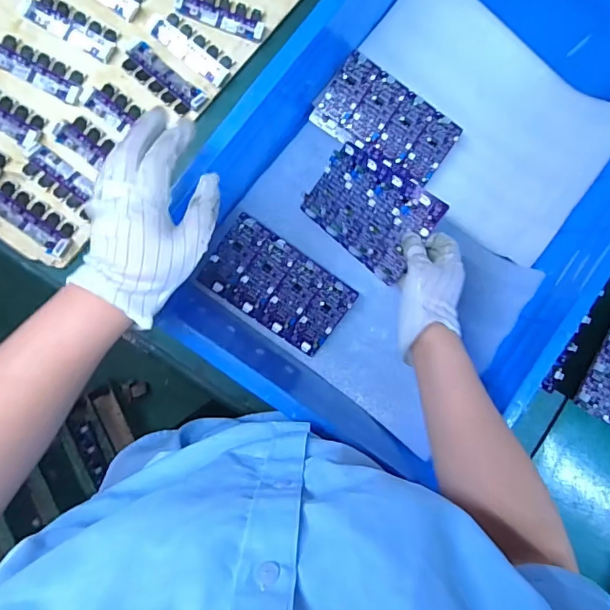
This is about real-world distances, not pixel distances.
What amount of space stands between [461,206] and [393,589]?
52.7 centimetres

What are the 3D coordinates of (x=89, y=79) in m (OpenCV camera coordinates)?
(-0.290, -0.313, 0.635)

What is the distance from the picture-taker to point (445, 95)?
2.072 ft

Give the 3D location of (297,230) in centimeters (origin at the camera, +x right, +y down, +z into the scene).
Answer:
(-0.8, -11.3, 66.8)

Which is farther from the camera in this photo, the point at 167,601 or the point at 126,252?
the point at 126,252

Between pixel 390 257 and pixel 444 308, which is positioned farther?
pixel 390 257

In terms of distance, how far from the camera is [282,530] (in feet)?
0.898

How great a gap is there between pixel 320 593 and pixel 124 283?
238 millimetres

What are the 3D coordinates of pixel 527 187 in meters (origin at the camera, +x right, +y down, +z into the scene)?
(0.330, -0.174, 0.622)

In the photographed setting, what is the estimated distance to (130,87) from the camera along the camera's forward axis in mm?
637

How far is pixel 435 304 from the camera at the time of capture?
17.74 inches

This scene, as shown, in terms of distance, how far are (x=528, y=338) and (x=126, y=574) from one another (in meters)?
0.449

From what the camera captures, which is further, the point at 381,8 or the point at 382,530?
the point at 381,8

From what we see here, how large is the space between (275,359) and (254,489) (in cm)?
33.7

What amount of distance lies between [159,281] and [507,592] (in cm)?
29.6

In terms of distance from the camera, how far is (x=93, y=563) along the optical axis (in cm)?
25.7

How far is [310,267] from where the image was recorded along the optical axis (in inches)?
24.31

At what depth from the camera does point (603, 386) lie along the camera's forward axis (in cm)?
66.1

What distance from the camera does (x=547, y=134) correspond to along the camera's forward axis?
0.617 meters

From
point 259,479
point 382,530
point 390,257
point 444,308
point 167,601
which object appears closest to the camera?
point 167,601

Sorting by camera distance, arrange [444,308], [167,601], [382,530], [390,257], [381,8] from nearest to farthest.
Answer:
[167,601]
[382,530]
[444,308]
[390,257]
[381,8]

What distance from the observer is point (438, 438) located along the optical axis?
425mm

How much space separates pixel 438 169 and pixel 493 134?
99mm
